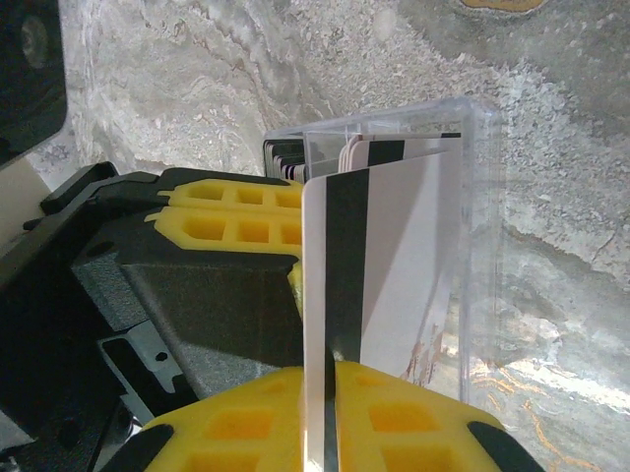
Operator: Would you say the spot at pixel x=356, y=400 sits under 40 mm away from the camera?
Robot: No.
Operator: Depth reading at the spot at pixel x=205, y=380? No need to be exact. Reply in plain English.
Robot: Maybe 95 mm.
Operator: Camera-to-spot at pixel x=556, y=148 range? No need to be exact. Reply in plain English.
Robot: About 123 mm from the camera.
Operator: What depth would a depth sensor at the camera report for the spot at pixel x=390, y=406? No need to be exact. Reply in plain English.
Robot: I'd estimate 71 mm.
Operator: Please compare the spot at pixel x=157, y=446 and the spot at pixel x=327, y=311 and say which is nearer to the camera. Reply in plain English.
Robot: The spot at pixel x=157, y=446 is nearer.
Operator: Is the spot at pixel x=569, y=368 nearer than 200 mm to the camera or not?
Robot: Yes.
